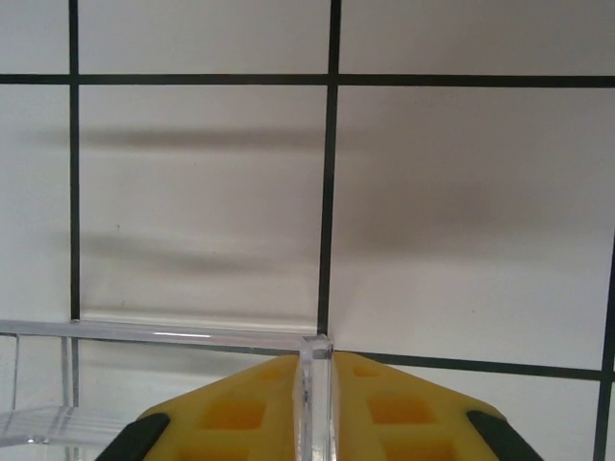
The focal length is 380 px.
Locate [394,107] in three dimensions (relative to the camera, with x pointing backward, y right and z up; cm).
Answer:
(-13.3, 3.1, 4.5)

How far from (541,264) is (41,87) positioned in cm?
19.7

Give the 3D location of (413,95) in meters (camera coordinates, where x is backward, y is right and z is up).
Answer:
(-0.132, 0.037, 0.048)

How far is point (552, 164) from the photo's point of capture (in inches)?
5.05

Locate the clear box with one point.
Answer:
[315,384]

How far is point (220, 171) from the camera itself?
5.55 inches

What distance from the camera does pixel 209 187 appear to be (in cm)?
14.2

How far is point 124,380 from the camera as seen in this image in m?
0.151

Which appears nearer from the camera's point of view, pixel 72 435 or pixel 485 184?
pixel 485 184

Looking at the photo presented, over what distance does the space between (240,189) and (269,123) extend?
0.086ft

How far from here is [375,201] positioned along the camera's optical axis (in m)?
0.135

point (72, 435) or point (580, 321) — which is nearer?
point (580, 321)

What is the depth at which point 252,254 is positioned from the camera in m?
0.141

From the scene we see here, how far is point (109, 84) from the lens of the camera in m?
0.143

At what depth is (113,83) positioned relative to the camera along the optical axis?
14.3cm

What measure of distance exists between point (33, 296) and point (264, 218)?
4.01 inches

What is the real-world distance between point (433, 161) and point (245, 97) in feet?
0.234
